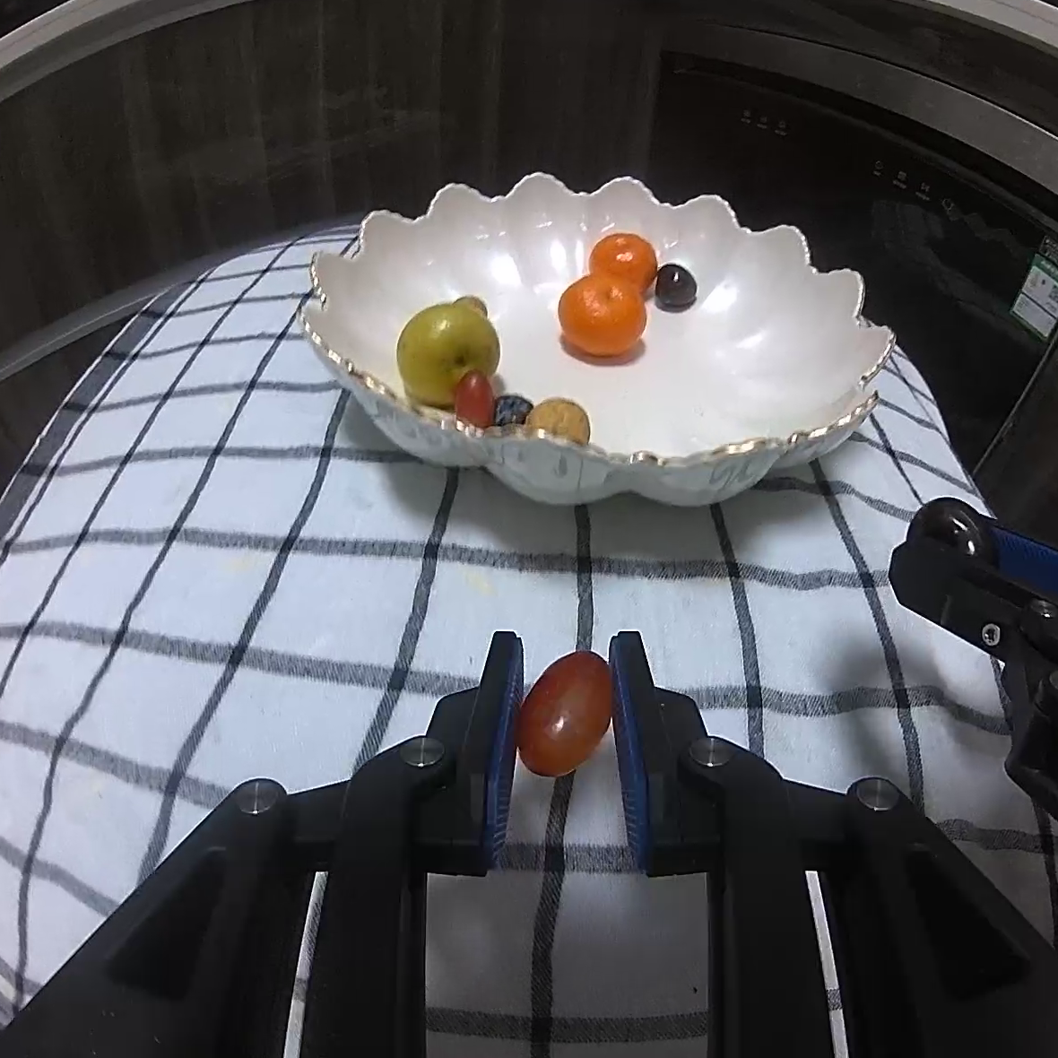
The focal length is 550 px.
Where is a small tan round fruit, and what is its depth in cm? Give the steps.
Position in the image: (568, 414)
Edges: (532, 409), (589, 426)
Size in the image = sqrt((589 - 532)**2 + (426 - 409)**2) = 59 px
True size ~ 2.4 cm
Distance = focal length * true size / size in the image = 550 * 2.4 / 59 = 22.4 cm
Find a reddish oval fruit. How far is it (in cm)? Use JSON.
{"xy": [563, 722], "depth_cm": 10.5}
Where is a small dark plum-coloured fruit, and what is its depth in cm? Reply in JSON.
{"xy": [672, 281], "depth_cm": 31.7}
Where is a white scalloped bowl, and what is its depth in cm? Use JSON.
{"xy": [738, 385], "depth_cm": 28.0}
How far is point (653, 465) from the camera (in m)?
0.165
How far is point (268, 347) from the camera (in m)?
0.294
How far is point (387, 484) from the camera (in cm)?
23.0
